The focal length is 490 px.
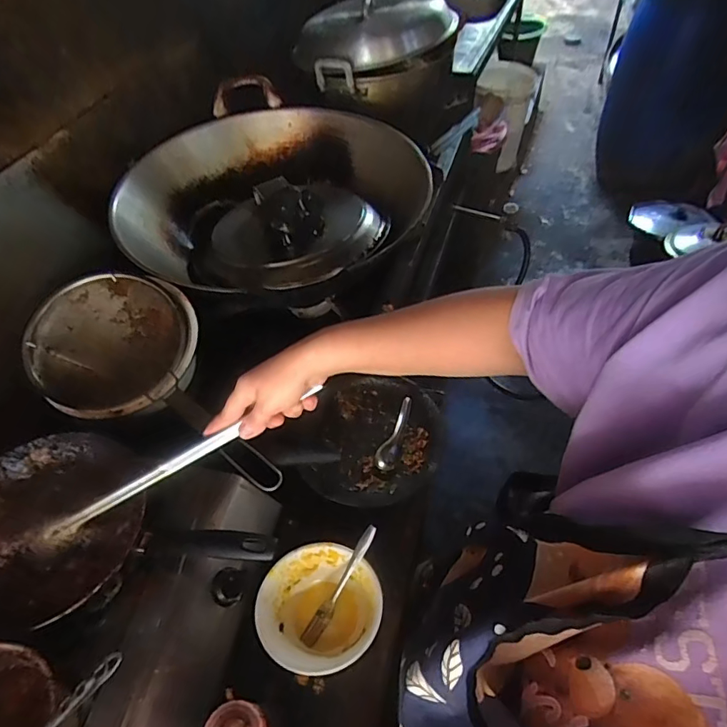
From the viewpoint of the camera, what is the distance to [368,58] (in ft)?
3.782

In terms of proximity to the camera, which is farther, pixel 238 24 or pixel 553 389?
pixel 238 24

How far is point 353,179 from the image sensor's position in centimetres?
122.1

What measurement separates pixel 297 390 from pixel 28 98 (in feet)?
2.246

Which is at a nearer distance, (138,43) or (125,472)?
(125,472)

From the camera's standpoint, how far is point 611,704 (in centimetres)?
20.3

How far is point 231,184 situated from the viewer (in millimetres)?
1128

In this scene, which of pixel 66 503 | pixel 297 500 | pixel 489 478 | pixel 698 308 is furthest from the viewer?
pixel 489 478

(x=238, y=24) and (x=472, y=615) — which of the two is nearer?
(x=472, y=615)

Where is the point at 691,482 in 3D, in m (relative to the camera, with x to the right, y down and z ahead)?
(0.154, 0.057, 0.220)

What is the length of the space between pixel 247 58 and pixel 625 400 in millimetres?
1182

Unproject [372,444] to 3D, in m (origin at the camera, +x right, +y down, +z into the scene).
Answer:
(0.015, 0.138, 0.781)

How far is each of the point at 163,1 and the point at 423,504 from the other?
1.065m

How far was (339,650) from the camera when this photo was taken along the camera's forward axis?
0.582 meters

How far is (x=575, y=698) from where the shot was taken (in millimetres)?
213

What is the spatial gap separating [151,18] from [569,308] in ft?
3.401

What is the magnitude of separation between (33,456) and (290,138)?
0.842 metres

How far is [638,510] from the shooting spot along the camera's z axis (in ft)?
0.791

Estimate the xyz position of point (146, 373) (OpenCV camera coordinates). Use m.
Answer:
(-0.351, 0.024, 0.796)

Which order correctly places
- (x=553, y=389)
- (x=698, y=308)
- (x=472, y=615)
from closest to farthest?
(x=698, y=308) < (x=472, y=615) < (x=553, y=389)

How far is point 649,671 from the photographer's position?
19.9 centimetres

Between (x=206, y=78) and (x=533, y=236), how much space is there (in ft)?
5.831

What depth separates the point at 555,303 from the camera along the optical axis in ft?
1.285
